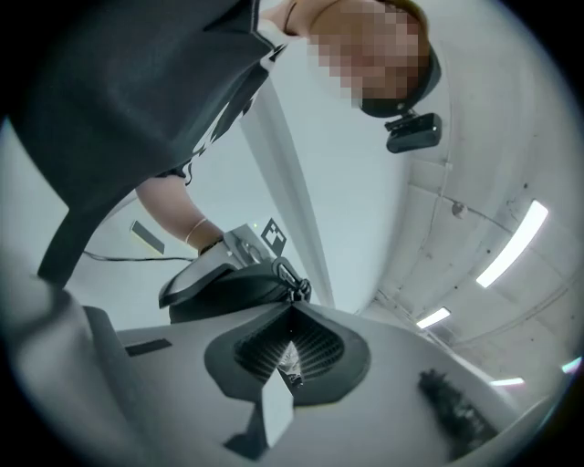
### Does point (362, 214) sit beyond the 1.6 meters mark from the camera?
no

### Which is closer to the camera if you compare point (198, 179) and point (418, 225)?
point (198, 179)

### Find the distance between point (274, 214) and the camera. Measure in m.
0.863

### Which one's nearer, point (404, 193) or point (250, 216)?
point (250, 216)

### distance point (362, 214) and point (198, 179)
Measure in m.
1.193

